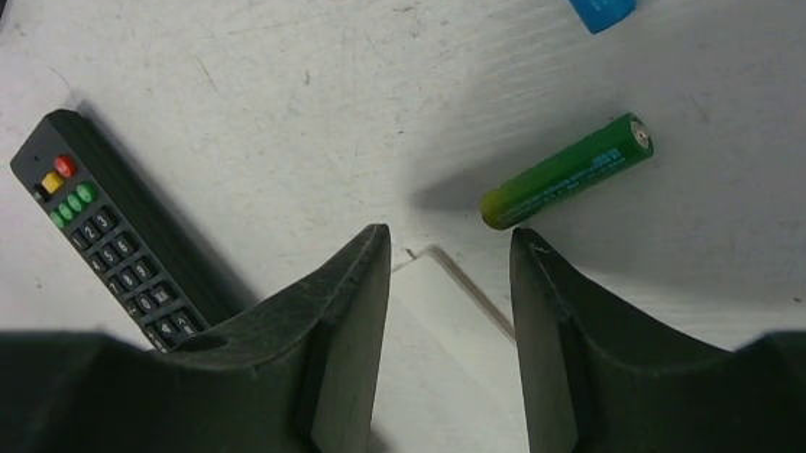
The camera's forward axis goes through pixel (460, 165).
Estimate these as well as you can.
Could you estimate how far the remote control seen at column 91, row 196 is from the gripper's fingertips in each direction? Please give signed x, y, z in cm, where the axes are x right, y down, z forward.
-12.1, -0.9, 4.1

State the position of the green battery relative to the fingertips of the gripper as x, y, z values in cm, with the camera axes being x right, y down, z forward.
3.7, -2.3, -3.1

